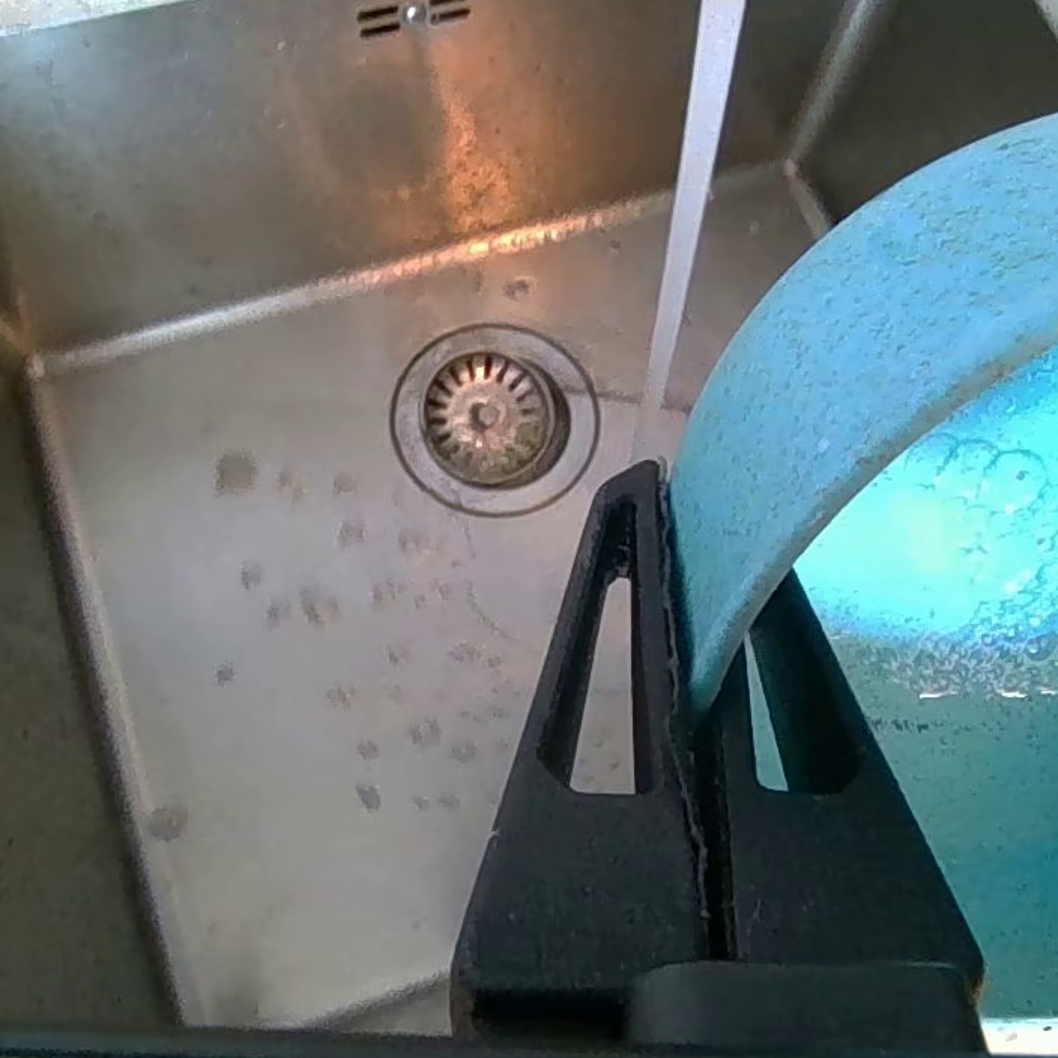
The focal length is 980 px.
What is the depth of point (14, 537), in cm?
45.5
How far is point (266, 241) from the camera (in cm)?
51.3
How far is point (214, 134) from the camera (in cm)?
43.8
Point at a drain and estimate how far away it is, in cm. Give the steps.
Location: (495, 408)
Endpoints: (392, 420), (595, 420)
Size in the image = 595 - 392 = 203 px
True size: about 11.4 cm
Depth = focal length * true size / size in the image = 980 * 11.4 / 203 = 55.0 cm
